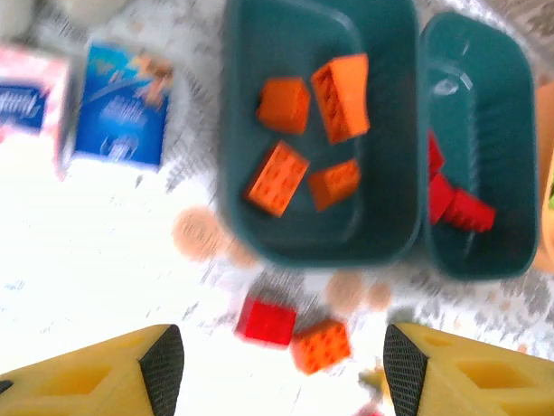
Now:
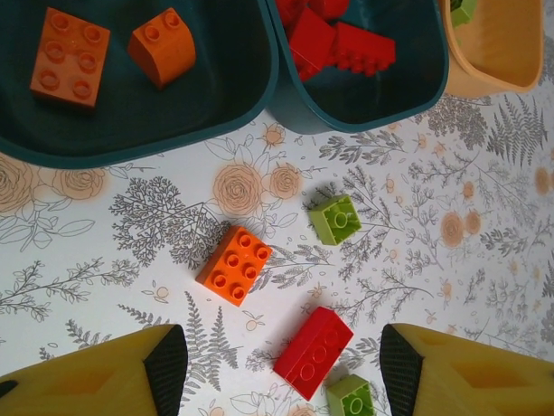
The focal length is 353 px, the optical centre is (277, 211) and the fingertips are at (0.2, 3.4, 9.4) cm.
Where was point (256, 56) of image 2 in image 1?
[402, 209]
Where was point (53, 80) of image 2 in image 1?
[264, 192]
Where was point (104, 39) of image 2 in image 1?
[302, 173]
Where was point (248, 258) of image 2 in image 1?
[334, 346]
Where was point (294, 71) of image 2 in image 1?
[428, 228]
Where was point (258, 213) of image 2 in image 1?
[352, 316]
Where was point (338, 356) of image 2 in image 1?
out of view
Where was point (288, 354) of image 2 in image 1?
out of view
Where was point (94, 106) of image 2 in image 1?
[280, 216]
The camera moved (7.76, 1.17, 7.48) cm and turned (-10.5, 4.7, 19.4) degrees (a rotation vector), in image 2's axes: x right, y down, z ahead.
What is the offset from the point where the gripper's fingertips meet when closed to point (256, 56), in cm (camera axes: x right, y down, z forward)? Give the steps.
In image 1: (402, 209)
Lens distortion: small
Corrected for the turn = (402, 209) rotated by (10.5, -4.7, -19.4) degrees = (355, 108)
Shift in x = 355 − 256 = 99 px
Pixels from centre = 355 − 277 = 78 px
Depth = (focal length × move right − pixels from centre × move ahead) / shift = (353 × 7.76 − 78 × 7.48) / 99 = (2739.28 − 583.44) / 99 = 2155.84 / 99 = 21.8 cm
Right of the camera = (x − centre x) × depth / focal length = (256 − 277) × 21.8 / 353 = -1.3 cm
Down from the camera = (y − centre y) × depth / focal length = (56 − 211) × 21.8 / 353 = -9.6 cm
Offset = (right, down, depth) − fingertips = (-1.3, -9.6, 21.8) − (0.2, 3.4, 9.4) = (-1.5, -13.0, 12.4) cm
Between the fingers? no
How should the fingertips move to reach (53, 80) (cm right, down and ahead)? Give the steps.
In image 1: (264, 192)
Lens distortion: small
Corrected for the turn = (264, 192) rotated by (10.5, -4.7, -19.4) degrees = (218, 137)
Shift in x = 218 − 53 = 165 px
Pixels from centre = 218 − 277 = -59 px
Depth = (focal length × move right − pixels from centre × move ahead) / shift = (353 × 7.76 − (-59) × 7.48) / 165 = (2739.28 − (-441.32)) / 165 = 3180.6 / 165 = 19.3 cm
Right of the camera ≈ -12.4 cm
Down from the camera ≈ -7.3 cm
Offset = (right, down, depth) − fingertips = (-12.4, -7.3, 19.3) − (0.2, 3.4, 9.4) = (-12.6, -10.7, 9.9) cm
Between the fingers? no
